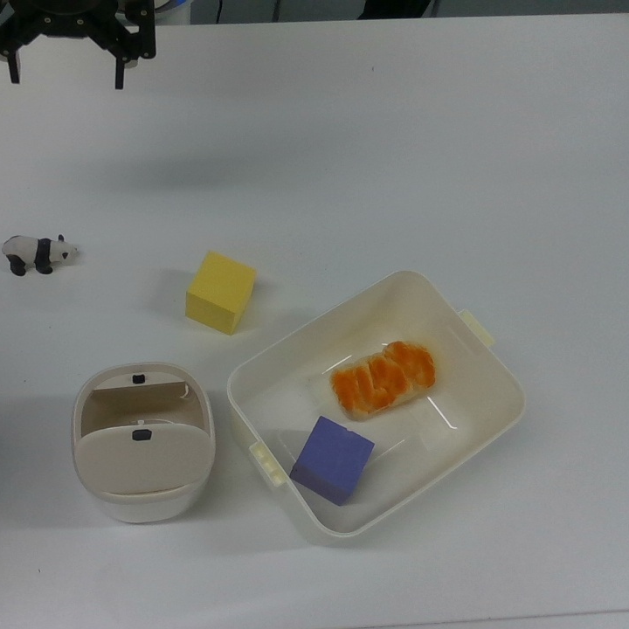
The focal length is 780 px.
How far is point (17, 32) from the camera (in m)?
0.629
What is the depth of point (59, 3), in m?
0.570
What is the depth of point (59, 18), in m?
0.619
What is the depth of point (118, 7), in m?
0.618
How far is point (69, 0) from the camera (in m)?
0.568
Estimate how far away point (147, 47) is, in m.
0.651
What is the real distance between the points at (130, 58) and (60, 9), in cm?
9.9
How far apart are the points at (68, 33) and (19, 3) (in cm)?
4.7
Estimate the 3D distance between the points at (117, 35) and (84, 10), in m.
0.086
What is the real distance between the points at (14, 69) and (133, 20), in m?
0.121
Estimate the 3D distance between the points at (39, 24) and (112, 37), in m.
0.061
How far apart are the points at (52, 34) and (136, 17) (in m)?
0.072
